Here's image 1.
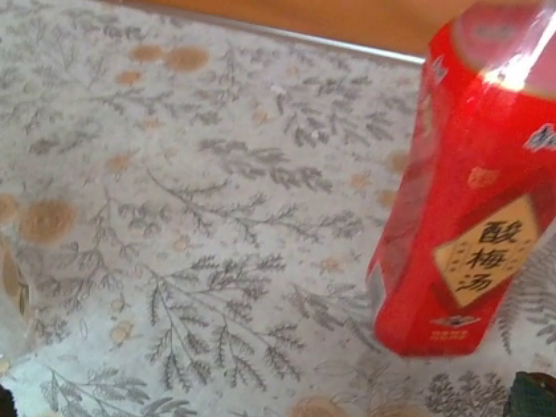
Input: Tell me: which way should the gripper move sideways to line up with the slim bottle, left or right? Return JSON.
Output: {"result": "right"}
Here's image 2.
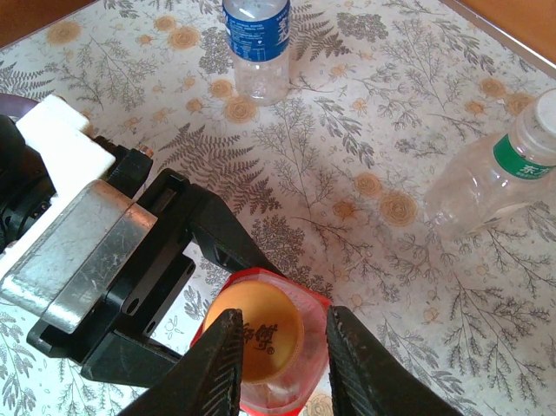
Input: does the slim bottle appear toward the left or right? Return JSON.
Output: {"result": "right"}
